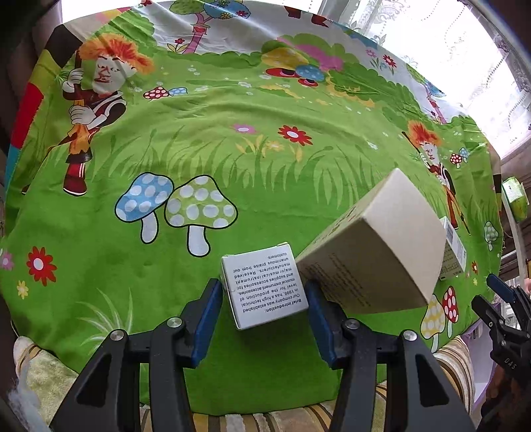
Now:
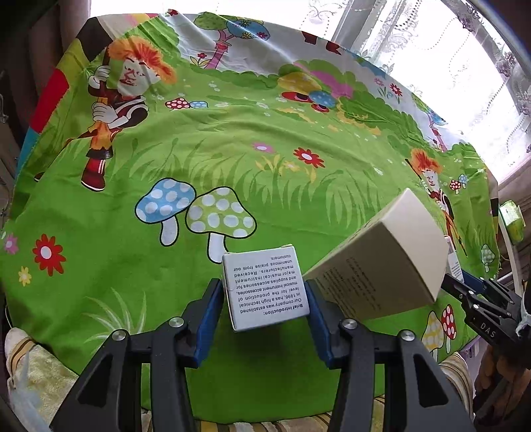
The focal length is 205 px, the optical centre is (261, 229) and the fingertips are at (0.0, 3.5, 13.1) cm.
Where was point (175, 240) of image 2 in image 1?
[155, 236]
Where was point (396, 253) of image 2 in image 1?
[383, 252]
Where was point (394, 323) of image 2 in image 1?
[394, 314]
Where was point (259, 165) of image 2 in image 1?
[240, 148]
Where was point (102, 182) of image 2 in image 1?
[83, 186]
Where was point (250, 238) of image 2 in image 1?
[231, 227]
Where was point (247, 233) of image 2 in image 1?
[228, 222]
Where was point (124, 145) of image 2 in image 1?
[103, 144]
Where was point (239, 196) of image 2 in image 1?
[219, 183]
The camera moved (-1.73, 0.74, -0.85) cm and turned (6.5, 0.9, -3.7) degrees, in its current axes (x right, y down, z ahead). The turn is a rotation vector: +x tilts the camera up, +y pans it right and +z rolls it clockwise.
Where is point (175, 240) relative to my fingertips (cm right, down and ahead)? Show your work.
Match in image 1: (155, 236)
Lens distortion: too large to triangulate
Depth by eye ≈ 14.6 cm
Right of the camera ≈ -6.6 cm
Down from the camera ≈ 0.8 cm
Offset = (right, down, depth) - fingertips = (-6.6, 0.8, 14.6) - (0.0, 3.5, 13.1) = (-6.6, -2.7, 1.5) cm
Between the fingers? no
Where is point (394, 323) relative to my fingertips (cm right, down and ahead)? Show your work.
Match in image 1: (394, 314)
Lens distortion: too large to triangulate
Depth by eye ≈ 15.9 cm
Right of the camera ≈ 13.3 cm
Down from the camera ≈ 9.4 cm
Offset = (right, down, depth) - fingertips = (13.3, 9.4, 15.9) - (0.0, 3.5, 13.1) = (13.3, 5.9, 2.8) cm
Between the fingers? no
